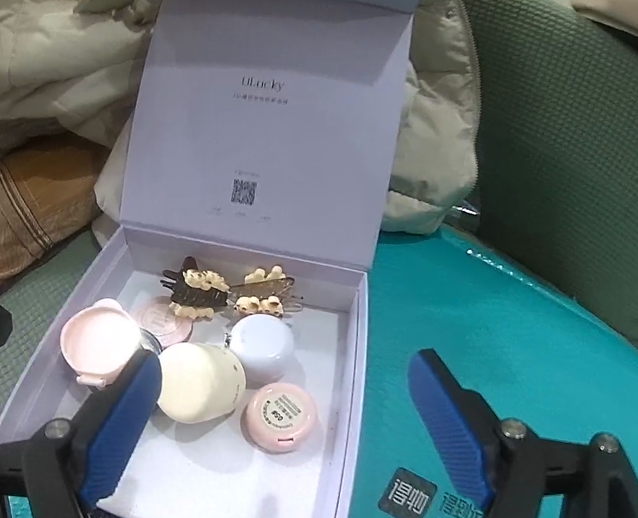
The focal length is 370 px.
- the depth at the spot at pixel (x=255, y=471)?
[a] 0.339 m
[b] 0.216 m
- [b] 0.216 m
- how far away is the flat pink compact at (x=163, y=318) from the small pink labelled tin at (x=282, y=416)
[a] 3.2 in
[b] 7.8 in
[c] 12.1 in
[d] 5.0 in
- [d] 5.0 in
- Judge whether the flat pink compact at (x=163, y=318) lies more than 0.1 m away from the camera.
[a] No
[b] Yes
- [b] Yes
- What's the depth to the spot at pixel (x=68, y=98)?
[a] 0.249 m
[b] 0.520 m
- [a] 0.249 m
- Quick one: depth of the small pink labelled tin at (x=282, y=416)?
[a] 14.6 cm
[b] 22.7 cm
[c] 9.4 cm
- [b] 22.7 cm
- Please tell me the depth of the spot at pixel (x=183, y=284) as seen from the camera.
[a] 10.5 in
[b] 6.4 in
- [a] 10.5 in
